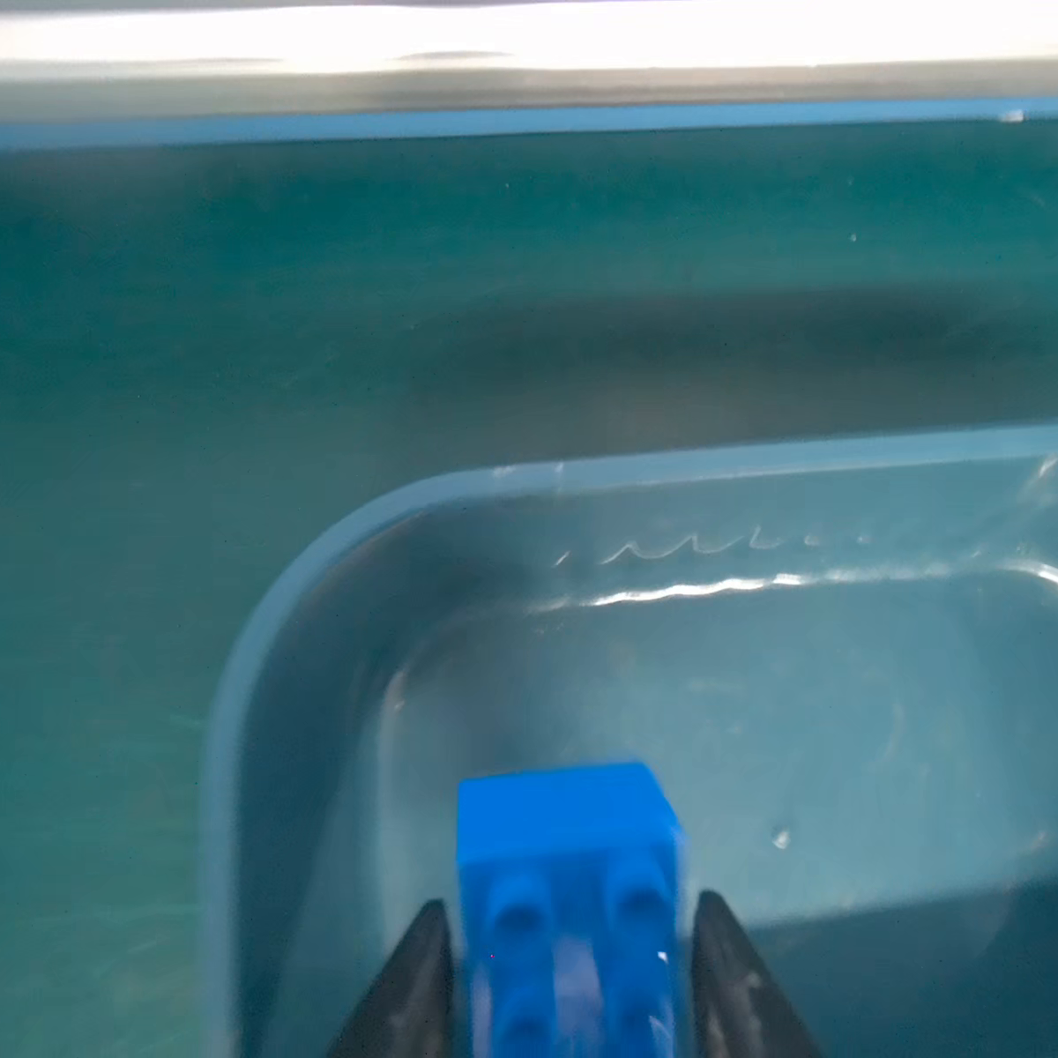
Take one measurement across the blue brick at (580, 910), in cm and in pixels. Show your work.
Real span ≈ 2.9 cm
Edge pixels: (458, 910), (680, 910)
Apparent span = 680 − 458 = 222 px
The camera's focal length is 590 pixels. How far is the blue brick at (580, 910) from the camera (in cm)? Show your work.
Distance from the camera = focal length × real span ÷ apparent span = 590 × 2.9 ÷ 222 = 7.7 cm
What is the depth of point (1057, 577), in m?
0.174
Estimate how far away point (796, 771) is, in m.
0.164
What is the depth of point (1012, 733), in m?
0.169
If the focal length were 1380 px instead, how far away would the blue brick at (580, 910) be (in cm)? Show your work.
Distance from the camera = focal length × real span ÷ apparent span = 1380 × 2.9 ÷ 222 = 18.0 cm
